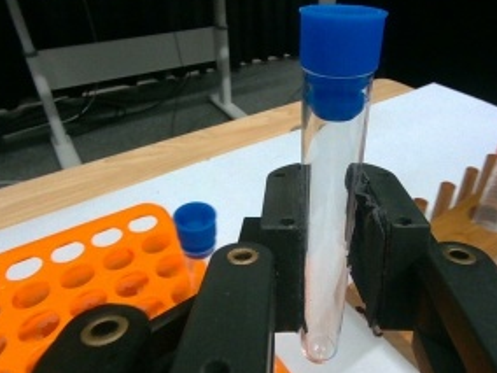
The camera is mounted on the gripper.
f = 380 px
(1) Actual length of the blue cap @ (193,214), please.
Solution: Somewhere around 0.022 m.
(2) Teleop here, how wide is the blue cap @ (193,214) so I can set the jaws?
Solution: Roughly 0.014 m.
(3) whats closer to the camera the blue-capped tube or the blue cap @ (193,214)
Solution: Pretty sure it's the blue-capped tube.
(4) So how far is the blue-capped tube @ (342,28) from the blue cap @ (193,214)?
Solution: approx 0.110 m
